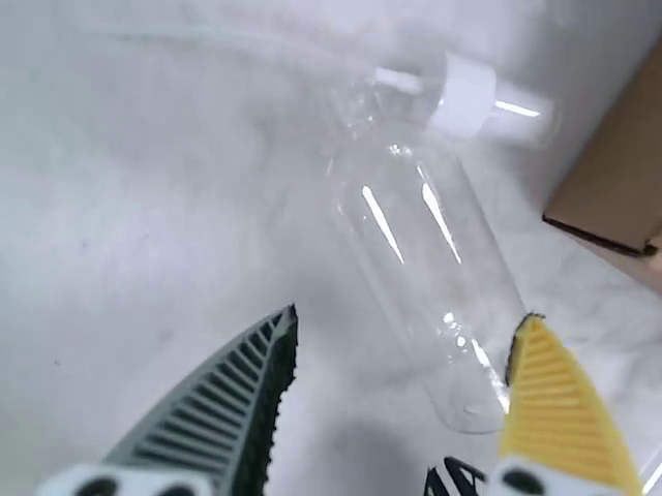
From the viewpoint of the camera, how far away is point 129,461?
74 millimetres

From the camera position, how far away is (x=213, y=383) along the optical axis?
3.73 inches

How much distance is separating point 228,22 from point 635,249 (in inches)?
5.26

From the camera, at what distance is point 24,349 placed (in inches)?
6.59

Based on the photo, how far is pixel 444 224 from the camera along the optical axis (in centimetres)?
16.6

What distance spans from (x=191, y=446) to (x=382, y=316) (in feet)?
0.336

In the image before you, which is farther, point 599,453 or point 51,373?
point 51,373

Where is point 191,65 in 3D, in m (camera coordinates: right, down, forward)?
(-0.045, -0.059, 0.149)

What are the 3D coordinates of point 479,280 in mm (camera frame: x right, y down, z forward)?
(53, 11, 171)

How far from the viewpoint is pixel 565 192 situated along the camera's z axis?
0.159m

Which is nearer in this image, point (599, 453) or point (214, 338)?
point (599, 453)

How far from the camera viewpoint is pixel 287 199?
161 millimetres

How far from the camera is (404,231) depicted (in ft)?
0.542

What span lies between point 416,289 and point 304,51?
9.0 cm

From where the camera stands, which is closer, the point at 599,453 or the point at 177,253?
the point at 599,453

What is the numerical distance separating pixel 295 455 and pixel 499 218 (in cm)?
11.9

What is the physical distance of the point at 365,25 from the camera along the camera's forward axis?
0.149 m
